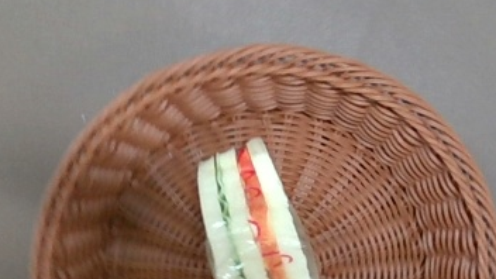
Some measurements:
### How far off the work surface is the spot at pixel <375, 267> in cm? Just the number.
1.5

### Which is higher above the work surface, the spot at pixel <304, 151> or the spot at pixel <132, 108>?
spot at pixel <132, 108>

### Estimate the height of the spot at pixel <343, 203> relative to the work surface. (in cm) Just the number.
1.8

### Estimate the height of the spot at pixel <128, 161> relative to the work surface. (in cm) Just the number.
2.6

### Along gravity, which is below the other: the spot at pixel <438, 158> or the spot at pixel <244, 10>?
spot at pixel <244, 10>

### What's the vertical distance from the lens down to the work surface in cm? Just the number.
37.8

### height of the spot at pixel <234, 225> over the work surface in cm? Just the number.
7.3

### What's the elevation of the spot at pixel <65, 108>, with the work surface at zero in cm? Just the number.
0.0

